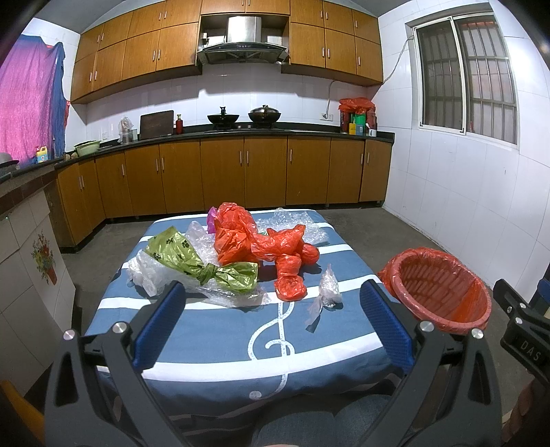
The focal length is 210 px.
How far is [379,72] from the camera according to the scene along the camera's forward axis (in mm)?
1721

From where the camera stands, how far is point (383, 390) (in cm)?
25.4

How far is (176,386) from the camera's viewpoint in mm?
182

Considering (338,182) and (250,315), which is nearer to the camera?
(250,315)

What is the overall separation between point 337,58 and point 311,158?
3.945 ft

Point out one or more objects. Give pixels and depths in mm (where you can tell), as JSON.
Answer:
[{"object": "green bag", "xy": [200, 266], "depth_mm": 335}, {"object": "small knotted orange bag", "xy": [290, 287], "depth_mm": 347}, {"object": "small clear plastic wrapper", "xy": [326, 287]}, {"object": "larger orange bags", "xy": [254, 239], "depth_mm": 388}, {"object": "counter", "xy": [213, 330], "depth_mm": 272}]

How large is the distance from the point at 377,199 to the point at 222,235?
2210 mm

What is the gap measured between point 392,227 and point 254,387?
76.82 inches

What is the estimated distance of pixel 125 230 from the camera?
1.638 meters

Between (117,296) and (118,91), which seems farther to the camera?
(118,91)

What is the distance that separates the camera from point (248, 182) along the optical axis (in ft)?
6.071

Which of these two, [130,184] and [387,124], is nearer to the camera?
[130,184]

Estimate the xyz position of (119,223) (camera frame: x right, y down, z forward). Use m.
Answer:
(-1.611, -0.012, 1.761)

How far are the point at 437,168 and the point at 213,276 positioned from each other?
191.8 cm

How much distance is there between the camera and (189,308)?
0.307 m

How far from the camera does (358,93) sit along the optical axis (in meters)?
2.143

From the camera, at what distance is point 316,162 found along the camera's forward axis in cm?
188.3

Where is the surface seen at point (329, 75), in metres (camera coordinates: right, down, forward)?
(0.622, -1.686, 1.886)
